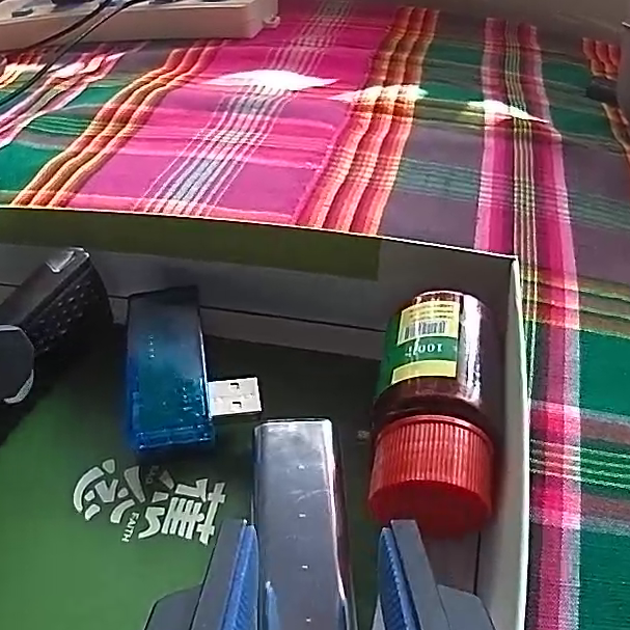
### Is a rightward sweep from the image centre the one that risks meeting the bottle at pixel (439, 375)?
Yes

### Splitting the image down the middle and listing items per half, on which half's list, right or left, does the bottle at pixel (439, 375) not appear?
Left

